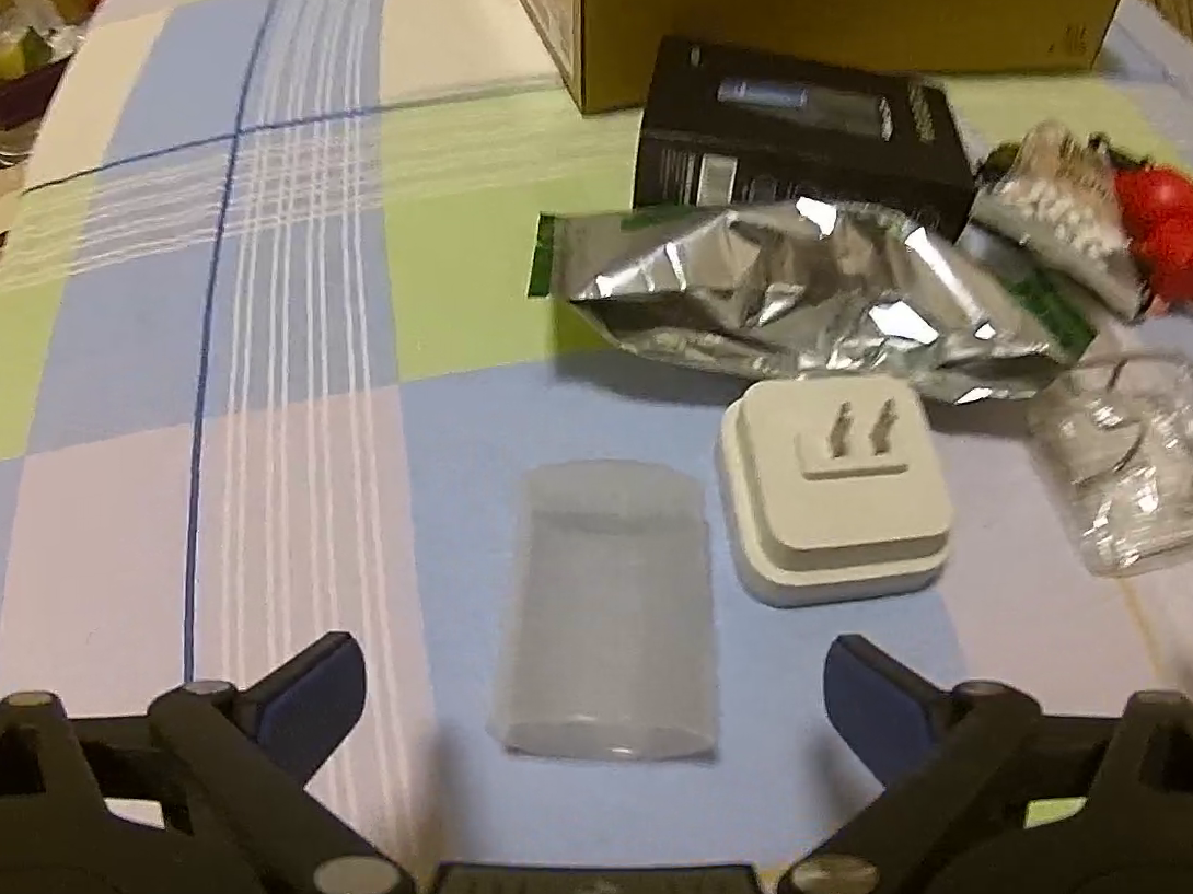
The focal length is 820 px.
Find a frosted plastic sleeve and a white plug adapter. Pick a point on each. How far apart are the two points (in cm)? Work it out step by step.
Frosted plastic sleeve: pixel (607, 608), depth ≈ 20.3 cm
White plug adapter: pixel (832, 487), depth ≈ 21.5 cm
Difference in the image plane ≈ 6.8 cm
Depth difference = 21.5 - 20.3 = 1.2 cm
Straight-line distance = √(difference in the image plane² + depth difference²) = √(6.8² + 1.2²) = 6.9 cm
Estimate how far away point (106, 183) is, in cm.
33.0
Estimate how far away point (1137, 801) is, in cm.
6.1
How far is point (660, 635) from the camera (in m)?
0.204
